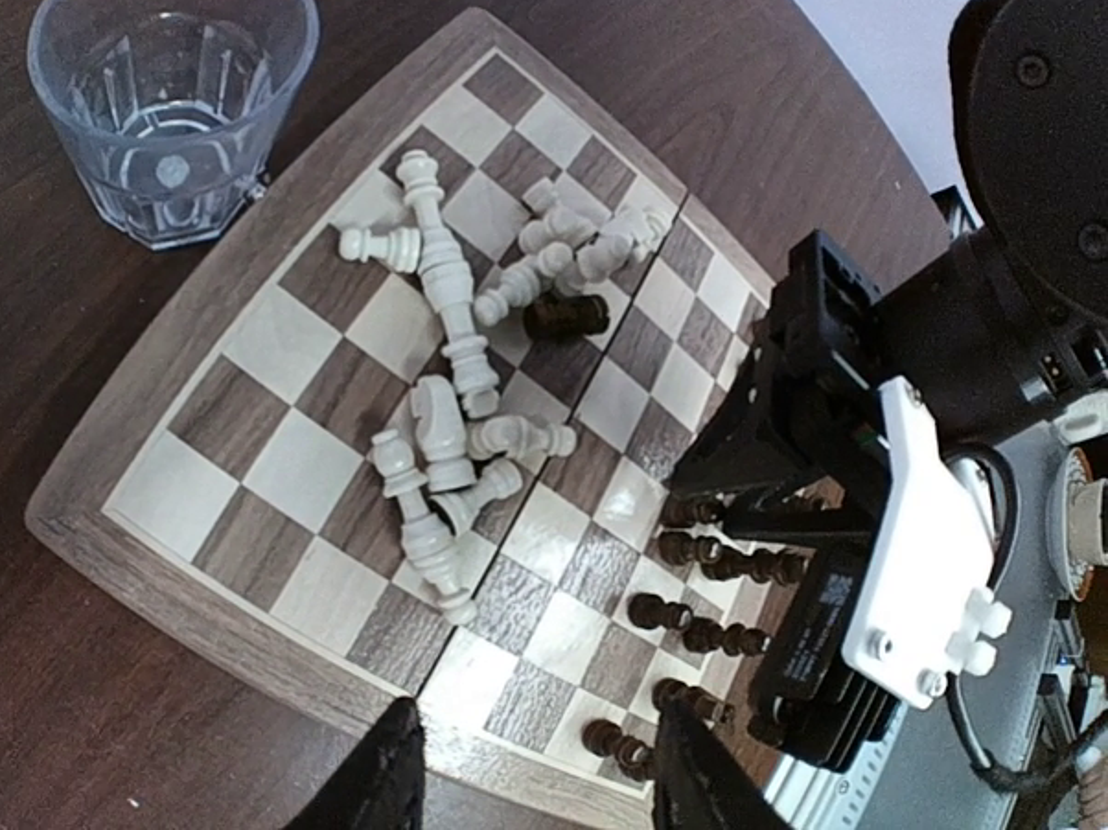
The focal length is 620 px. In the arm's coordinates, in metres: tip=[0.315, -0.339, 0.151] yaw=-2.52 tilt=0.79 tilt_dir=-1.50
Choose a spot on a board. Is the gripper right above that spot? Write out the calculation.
Board: pixel (210, 494)
Where the gripper would land: (377, 632)
Error right in the picture ~ -0.057 m
Error up in the picture ~ 0.042 m
Picture right, in the arm's axes = (cos(yaw), sin(yaw)) = (cos(-2.52), sin(-2.52)) = (-0.813, -0.582)
Picture up, in the arm's axes = (-sin(yaw), cos(yaw)) = (0.582, -0.813)
Move = error right * picture right + error up * picture up = -0.057 * (-0.813, -0.582) + 0.042 * (0.582, -0.813) = (0.071, -0.001) m
Target = tip + move = (0.315, -0.339) + (0.071, -0.001) = (0.386, -0.340) m
Distance to move = sqrt(0.071**2 + (-0.001)**2) = 0.071 m
Lined up (within 0.02 m)? 0.071 >= 0.02, so no
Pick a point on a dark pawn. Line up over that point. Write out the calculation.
Dark pawn: pixel (652, 613)
Where the gripper would land: (377, 632)
Error right in the picture ~ 0.107 m
Error up in the picture ~ 0.003 m
Picture right, in the arm's axes = (cos(yaw), sin(yaw)) = (cos(-2.52), sin(-2.52)) = (-0.813, -0.582)
Picture up, in the arm's axes = (-sin(yaw), cos(yaw)) = (0.582, -0.813)
Move = error right * picture right + error up * picture up = 0.107 * (-0.813, -0.582) + 0.003 * (0.582, -0.813) = (-0.085, -0.065) m
Target = tip + move = (0.315, -0.339) + (-0.085, -0.065) = (0.230, -0.404) m
Distance to move = sqrt((-0.085)**2 + (-0.065)**2) = 0.107 m
Already lined up (within 0.02 m)? 0.107 >= 0.02, so no
